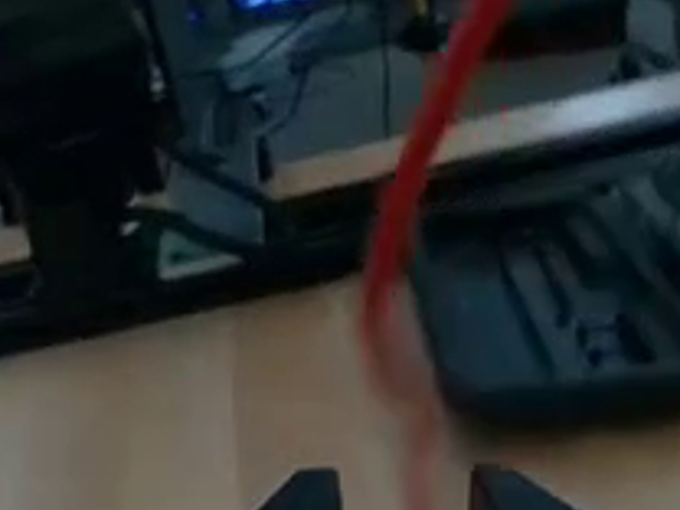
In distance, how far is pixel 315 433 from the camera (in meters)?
0.385

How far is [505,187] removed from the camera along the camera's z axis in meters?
0.519

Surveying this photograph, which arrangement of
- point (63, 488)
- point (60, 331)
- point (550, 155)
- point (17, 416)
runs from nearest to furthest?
point (63, 488) < point (17, 416) < point (60, 331) < point (550, 155)

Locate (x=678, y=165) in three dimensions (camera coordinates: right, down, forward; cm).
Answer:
(15.1, -4.0, 48.6)

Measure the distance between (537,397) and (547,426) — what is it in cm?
1.7

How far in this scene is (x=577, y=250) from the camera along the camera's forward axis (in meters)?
0.449

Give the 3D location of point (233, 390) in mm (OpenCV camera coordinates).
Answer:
(-43, 55, 424)

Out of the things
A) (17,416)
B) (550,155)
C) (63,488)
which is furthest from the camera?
(550,155)

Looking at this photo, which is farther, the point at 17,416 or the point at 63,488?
the point at 17,416

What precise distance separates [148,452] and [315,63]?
93.55 inches

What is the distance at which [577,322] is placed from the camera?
399 millimetres

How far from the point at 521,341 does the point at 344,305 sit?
0.103 metres

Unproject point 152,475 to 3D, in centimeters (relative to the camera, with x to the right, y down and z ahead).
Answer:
(-6.9, 8.0, 37.8)

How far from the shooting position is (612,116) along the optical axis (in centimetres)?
58.6

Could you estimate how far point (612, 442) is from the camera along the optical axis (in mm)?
346

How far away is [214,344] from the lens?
464 millimetres

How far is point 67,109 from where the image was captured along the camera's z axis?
1.475 feet

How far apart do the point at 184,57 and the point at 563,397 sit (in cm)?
243.8

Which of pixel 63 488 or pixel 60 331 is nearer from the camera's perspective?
pixel 63 488

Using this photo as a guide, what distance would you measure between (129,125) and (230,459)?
0.549 ft

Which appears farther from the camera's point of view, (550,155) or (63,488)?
(550,155)

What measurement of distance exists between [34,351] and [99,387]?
6.0 cm

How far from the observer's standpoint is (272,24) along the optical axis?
9.717 feet
